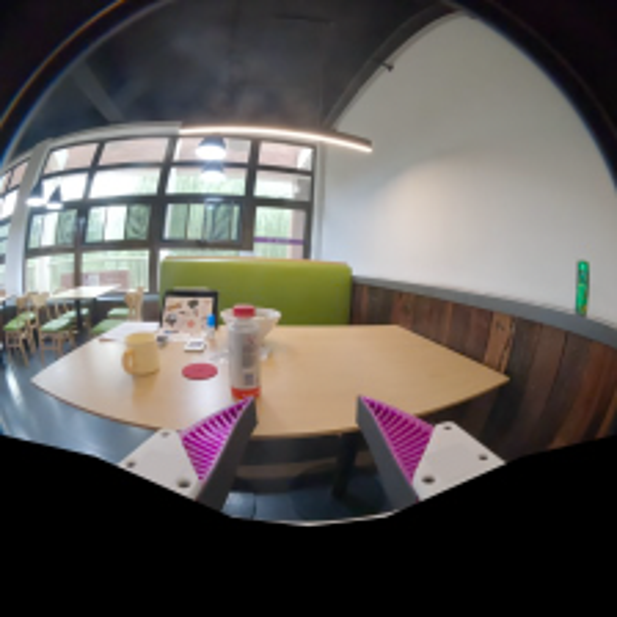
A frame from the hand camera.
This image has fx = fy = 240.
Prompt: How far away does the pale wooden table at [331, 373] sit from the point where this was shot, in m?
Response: roughly 0.578m

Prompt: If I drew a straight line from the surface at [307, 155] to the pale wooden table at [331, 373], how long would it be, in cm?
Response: roughly 365.3cm

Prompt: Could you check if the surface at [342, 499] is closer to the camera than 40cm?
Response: no

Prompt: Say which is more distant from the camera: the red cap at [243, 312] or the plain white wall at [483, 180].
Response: the plain white wall

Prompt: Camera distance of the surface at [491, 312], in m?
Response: roughly 0.617m

